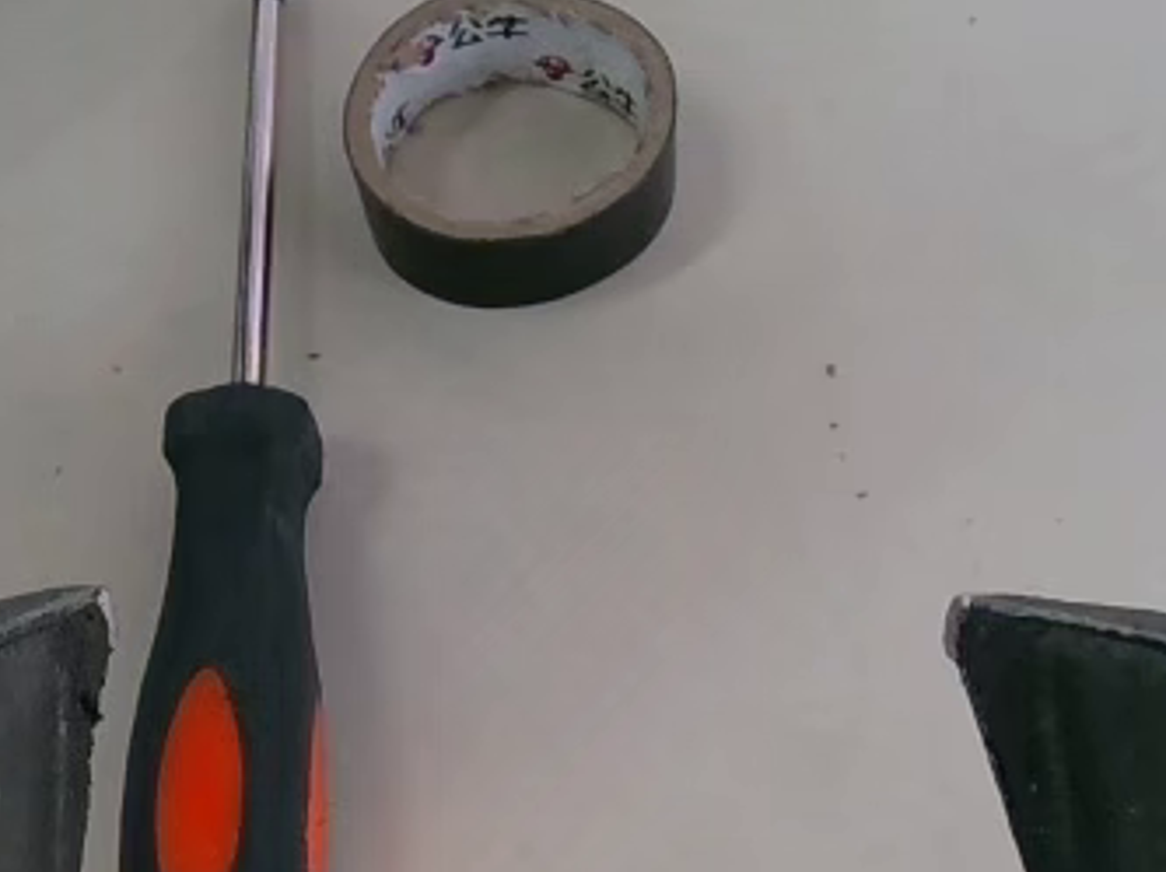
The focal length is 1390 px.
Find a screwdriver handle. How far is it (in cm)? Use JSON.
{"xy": [225, 821], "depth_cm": 17.1}
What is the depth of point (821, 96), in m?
0.226
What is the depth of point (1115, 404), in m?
0.200
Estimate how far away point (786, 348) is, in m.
0.208
